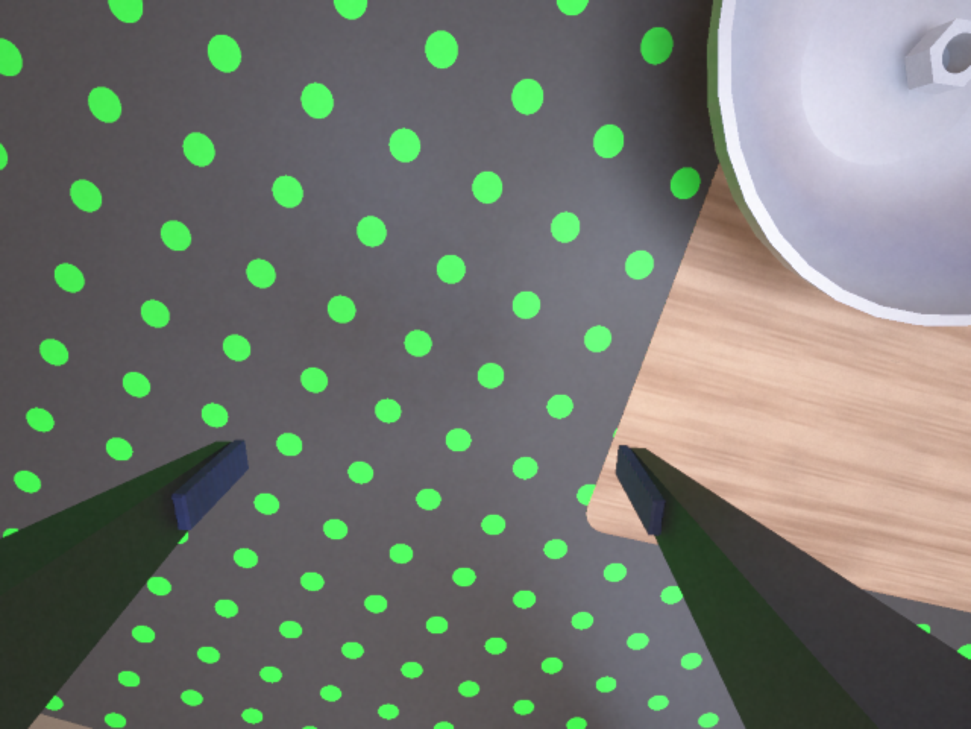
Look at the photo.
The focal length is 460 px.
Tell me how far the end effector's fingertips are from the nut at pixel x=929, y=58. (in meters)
0.180 metres
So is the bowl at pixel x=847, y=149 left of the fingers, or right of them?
right
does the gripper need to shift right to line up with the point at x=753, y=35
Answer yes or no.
yes
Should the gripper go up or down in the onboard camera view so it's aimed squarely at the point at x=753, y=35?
up
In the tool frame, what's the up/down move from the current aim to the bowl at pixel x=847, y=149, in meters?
0.075 metres up
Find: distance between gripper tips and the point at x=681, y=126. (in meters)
0.131 metres
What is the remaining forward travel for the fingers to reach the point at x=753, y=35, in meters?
0.057 metres
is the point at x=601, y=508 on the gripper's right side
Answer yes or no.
yes
